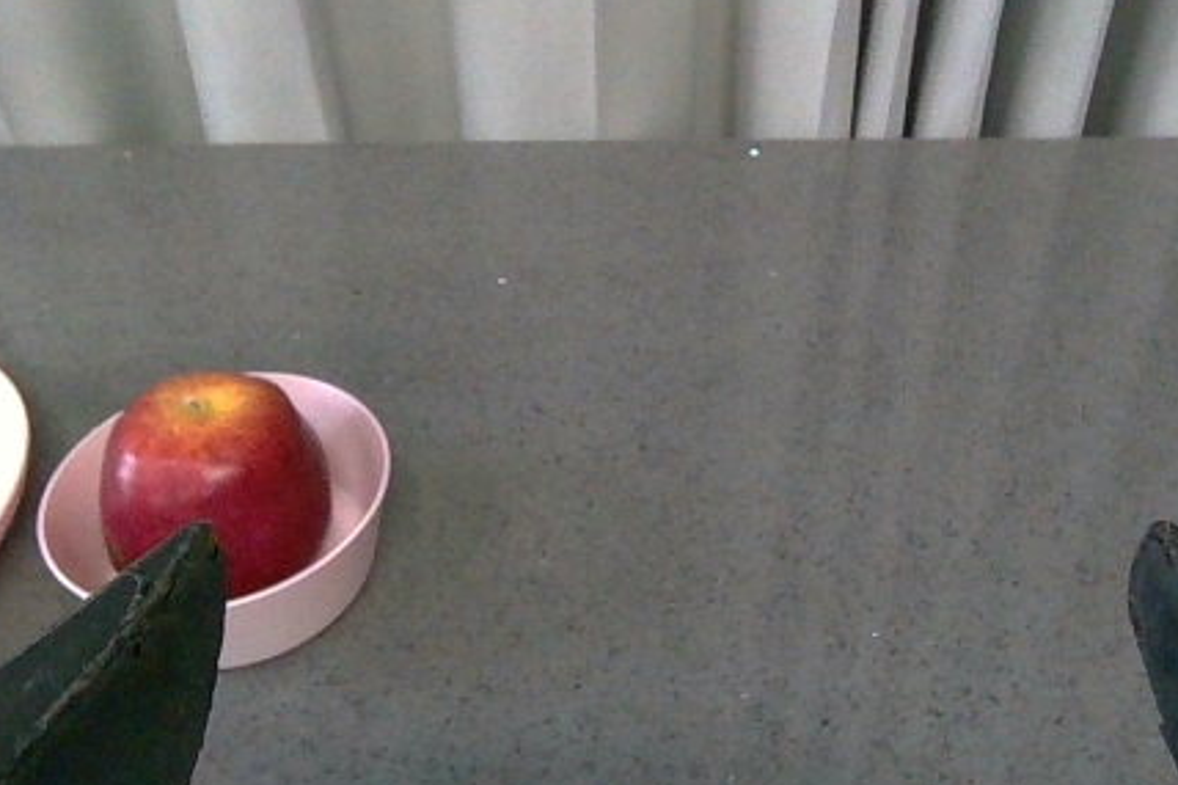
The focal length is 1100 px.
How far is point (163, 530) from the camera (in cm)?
35.7
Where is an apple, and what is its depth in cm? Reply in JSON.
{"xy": [210, 447], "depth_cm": 35.9}
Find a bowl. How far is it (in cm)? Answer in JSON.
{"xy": [295, 610], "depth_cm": 36.7}
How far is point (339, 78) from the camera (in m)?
0.742
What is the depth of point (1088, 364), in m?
0.518
